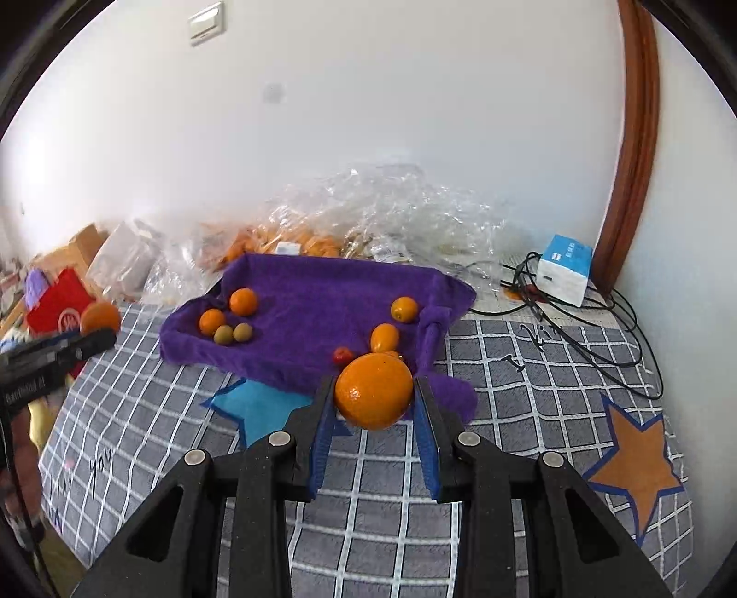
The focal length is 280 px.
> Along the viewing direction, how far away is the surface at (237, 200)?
21.0 in.
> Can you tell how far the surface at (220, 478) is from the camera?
Roughly 2.5 in from the viewpoint.
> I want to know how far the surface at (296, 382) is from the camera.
11.0 in from the camera.
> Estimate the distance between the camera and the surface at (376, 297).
About 15.9 in.
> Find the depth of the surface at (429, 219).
Approximately 17.3 in.
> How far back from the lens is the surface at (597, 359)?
The surface at (597, 359) sits about 11.7 in away.
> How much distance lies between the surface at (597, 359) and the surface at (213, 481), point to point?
Close to 16.7 in.
